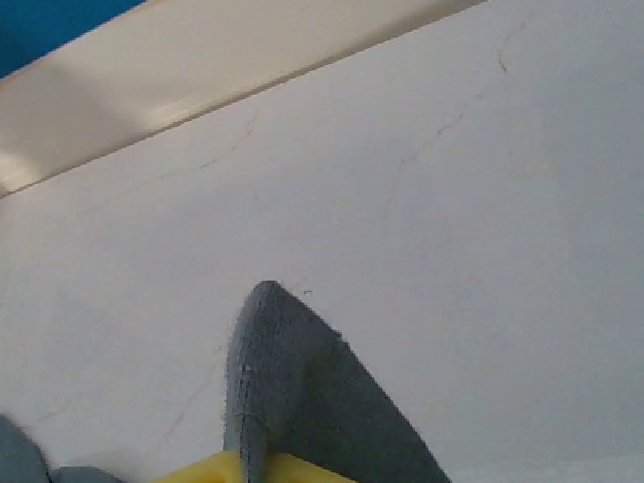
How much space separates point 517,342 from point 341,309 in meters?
0.116

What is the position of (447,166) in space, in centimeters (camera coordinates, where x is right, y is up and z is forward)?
(8.7, 5.3, 45.4)

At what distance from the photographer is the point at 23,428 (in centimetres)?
49.8

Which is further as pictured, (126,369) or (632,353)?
(126,369)

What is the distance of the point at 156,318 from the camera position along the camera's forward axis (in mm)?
497

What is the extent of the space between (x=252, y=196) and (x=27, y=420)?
0.883 ft

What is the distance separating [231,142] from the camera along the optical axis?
1.859 feet

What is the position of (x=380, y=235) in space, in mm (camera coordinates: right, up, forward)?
(40, 4, 447)

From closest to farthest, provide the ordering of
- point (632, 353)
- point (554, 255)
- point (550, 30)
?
point (632, 353) → point (554, 255) → point (550, 30)

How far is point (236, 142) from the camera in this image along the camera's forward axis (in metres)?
0.565

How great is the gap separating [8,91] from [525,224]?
474mm

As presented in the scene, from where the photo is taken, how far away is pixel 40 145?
0.633 metres

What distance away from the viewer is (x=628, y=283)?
363 millimetres

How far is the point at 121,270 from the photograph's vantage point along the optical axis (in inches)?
21.41

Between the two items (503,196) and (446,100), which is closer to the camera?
(503,196)

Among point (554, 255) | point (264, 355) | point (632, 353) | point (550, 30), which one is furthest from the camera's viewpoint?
point (550, 30)

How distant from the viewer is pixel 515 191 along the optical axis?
42.1 cm

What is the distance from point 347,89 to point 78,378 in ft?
1.087

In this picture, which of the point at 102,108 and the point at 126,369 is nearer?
the point at 126,369

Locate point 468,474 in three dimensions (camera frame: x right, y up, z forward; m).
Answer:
(0.078, -0.126, 0.344)

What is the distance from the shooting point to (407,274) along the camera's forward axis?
423 mm

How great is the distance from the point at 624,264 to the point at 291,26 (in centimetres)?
32.2

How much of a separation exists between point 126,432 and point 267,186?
225mm
